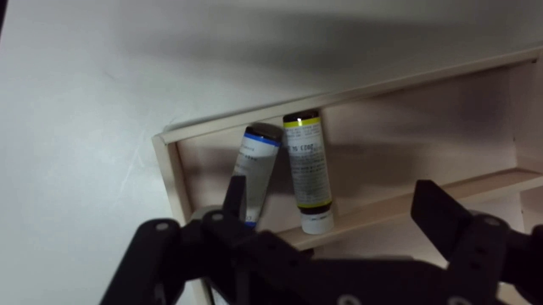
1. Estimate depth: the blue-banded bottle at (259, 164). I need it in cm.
18.8 cm.
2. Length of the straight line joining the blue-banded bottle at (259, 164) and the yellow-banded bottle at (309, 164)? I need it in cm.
3.1 cm.
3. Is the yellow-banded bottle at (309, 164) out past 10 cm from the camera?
Yep.
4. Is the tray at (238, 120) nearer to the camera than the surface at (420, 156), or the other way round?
The tray at (238, 120).
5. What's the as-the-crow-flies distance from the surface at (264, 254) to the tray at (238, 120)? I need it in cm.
11.8 cm.
